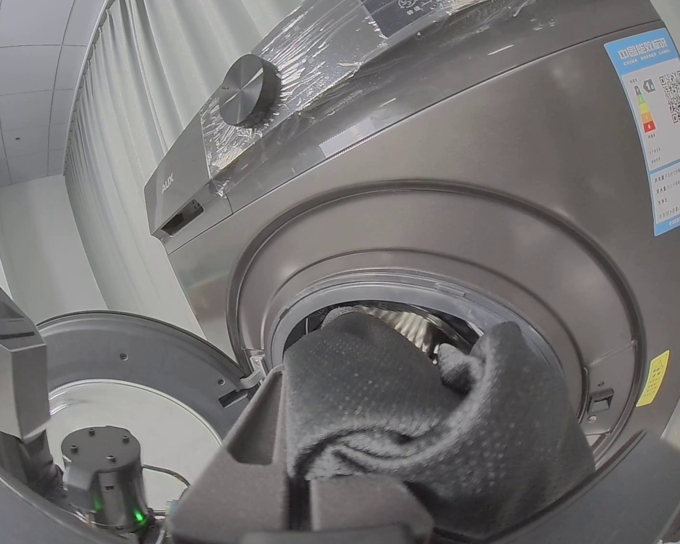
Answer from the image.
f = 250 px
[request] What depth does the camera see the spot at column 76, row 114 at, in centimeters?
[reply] 154.4 cm
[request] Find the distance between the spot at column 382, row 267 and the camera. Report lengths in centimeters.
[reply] 19.8 cm
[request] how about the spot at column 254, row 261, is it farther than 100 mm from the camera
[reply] Yep
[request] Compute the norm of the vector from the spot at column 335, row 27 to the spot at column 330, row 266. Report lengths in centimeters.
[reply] 18.5 cm
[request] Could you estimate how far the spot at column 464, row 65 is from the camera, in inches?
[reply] 4.1 in
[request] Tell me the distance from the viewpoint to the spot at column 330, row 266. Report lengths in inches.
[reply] 8.7 in
